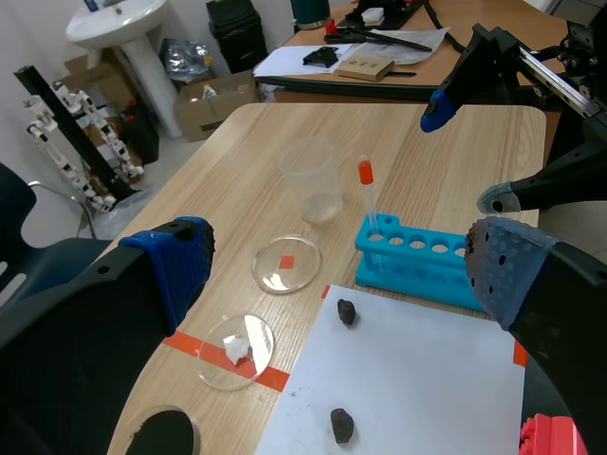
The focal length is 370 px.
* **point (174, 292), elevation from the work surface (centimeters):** 29.6
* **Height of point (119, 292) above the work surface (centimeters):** 31.4
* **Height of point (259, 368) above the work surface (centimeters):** 0.0
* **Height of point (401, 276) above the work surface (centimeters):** 1.9
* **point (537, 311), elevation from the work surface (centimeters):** 28.4
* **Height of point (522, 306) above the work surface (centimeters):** 28.1
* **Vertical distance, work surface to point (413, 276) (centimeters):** 2.0
